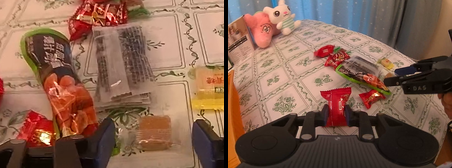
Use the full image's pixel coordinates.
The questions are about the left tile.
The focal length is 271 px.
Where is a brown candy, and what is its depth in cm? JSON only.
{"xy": [155, 130], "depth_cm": 16.9}
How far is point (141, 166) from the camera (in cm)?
16.2
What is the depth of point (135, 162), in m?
0.164
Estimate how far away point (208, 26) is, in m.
0.251
